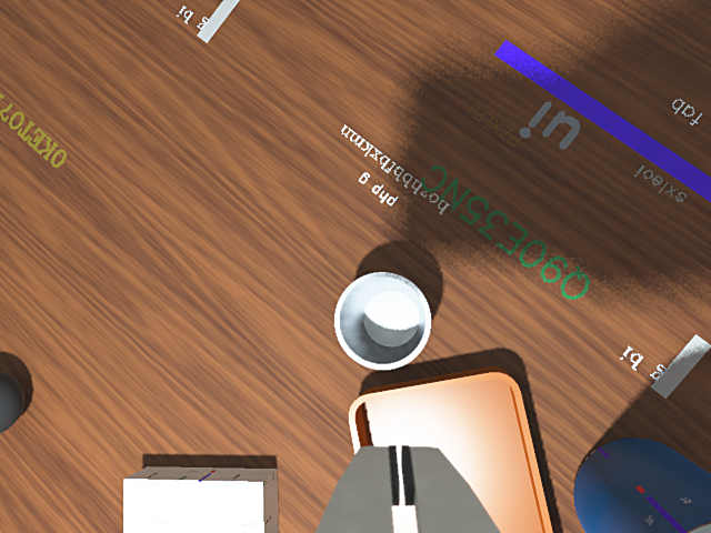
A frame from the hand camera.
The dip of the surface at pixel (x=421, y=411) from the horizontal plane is 0 deg.
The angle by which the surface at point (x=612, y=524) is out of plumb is 0 deg.
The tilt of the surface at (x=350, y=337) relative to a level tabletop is 84 deg.
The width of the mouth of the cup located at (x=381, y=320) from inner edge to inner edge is 0.05m.
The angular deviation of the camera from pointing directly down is 12 deg.
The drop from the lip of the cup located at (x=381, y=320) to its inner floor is 0.04m.
